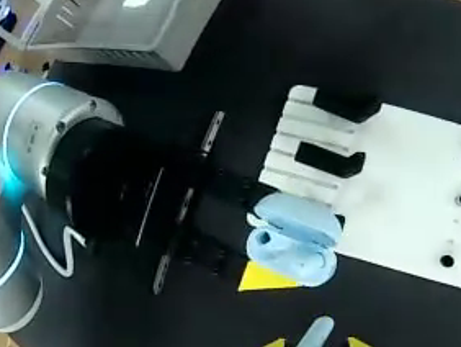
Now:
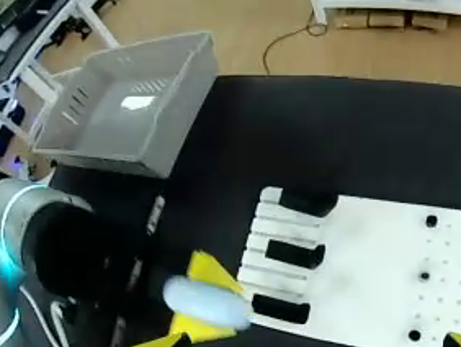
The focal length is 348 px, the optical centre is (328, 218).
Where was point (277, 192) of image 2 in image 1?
[310, 91]
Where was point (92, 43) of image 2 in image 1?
out of view
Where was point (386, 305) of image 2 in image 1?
[421, 225]
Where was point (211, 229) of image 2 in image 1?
[229, 128]
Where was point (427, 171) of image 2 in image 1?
out of view
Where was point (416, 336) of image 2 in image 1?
[448, 261]
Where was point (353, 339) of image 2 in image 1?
[382, 258]
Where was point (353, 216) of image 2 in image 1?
[393, 127]
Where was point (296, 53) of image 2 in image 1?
out of view
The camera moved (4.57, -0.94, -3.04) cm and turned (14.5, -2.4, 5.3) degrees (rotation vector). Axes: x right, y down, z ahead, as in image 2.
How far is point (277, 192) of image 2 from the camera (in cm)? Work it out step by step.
In image 1: (310, 91)
Lens distortion: too large to triangulate
Estimated depth ≈ 40.2 cm
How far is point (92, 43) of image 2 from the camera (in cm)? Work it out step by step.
In image 1: out of view, so can't triangulate
Estimated depth ≈ 238.1 cm
